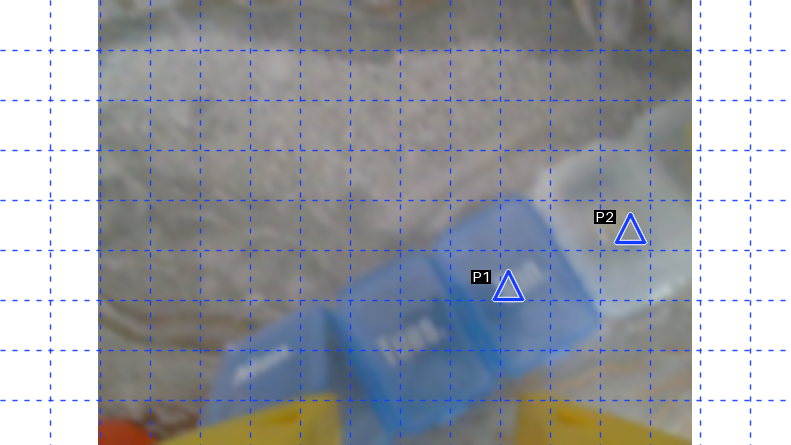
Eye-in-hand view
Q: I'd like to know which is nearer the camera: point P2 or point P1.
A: point P1
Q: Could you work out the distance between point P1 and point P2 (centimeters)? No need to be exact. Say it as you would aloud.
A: five centimetres
